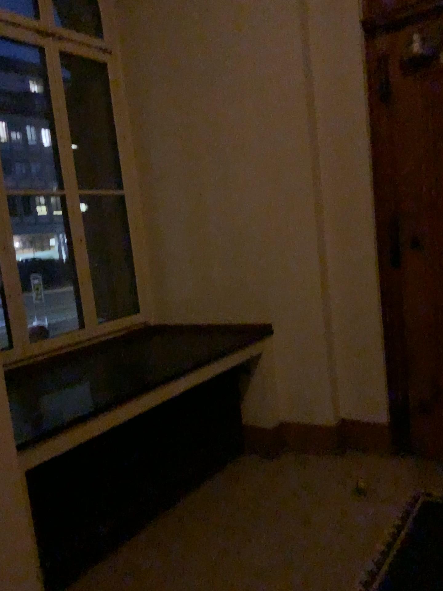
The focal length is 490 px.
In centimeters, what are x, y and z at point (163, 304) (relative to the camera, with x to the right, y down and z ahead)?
(-46, 13, 397)

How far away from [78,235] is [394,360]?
231 centimetres

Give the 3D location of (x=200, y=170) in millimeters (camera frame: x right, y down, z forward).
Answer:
(-147, -878, 3639)

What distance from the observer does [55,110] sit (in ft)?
10.9

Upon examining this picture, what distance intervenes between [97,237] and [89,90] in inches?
47.9

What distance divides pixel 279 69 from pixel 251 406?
2339 millimetres

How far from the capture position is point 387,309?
10.9 feet

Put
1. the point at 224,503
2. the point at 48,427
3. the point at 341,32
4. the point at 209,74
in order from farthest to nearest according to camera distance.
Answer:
the point at 209,74 → the point at 341,32 → the point at 224,503 → the point at 48,427

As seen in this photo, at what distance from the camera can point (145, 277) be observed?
393 cm

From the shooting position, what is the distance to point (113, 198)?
3912mm

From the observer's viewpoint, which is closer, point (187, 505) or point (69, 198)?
point (187, 505)

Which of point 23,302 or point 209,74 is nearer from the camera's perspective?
point 23,302

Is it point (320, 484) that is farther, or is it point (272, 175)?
point (272, 175)

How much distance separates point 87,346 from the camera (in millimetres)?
3453

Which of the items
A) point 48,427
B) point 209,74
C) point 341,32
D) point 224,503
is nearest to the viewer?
point 48,427

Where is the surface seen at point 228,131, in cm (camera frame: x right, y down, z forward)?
(6, -112, 348)

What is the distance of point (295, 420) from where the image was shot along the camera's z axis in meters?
3.57

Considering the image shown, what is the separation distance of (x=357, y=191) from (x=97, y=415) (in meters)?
2.18

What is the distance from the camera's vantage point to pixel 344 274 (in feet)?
11.2

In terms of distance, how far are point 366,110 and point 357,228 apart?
762 millimetres

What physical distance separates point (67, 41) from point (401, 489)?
12.0ft

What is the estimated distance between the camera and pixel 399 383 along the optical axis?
3.41 metres

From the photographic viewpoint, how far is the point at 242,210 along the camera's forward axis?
3.53 m
